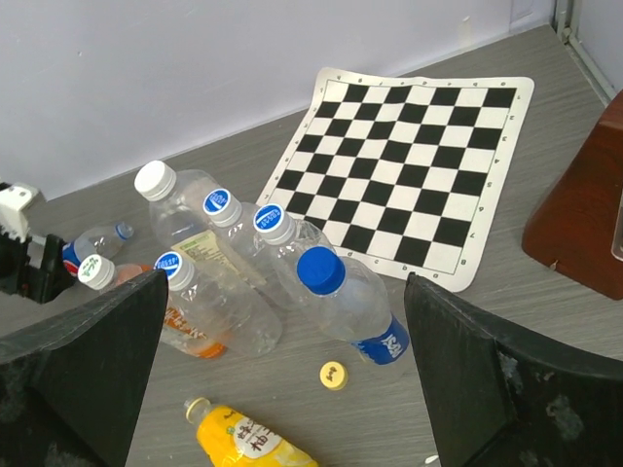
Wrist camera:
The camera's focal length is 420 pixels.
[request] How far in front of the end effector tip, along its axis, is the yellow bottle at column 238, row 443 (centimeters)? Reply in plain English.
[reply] For the fingertips to be even with the yellow bottle at column 238, row 443, the arm must advance 2.6 cm.
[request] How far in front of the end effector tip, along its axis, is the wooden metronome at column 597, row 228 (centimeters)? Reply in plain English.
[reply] For the fingertips to be even with the wooden metronome at column 597, row 228, the arm must advance 15.3 cm.
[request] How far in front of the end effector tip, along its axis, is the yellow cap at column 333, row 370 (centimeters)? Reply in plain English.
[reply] For the fingertips to be even with the yellow cap at column 333, row 370, the arm must advance 10.2 cm.
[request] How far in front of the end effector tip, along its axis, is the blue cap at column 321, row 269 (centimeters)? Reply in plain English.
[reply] For the fingertips to be even with the blue cap at column 321, row 269, the arm must advance 8.0 cm.
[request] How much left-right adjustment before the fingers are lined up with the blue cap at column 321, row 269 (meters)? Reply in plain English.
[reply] I need to move sideways to line up with the blue cap at column 321, row 269, and the move is 0.023 m right.
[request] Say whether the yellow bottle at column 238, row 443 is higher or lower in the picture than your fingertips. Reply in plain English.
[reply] In the picture, the yellow bottle at column 238, row 443 appears lower than the fingertips.
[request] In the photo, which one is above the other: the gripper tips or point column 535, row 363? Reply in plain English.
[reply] In the photo, the gripper tips are above point column 535, row 363.
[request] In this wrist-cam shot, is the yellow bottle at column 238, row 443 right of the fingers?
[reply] No
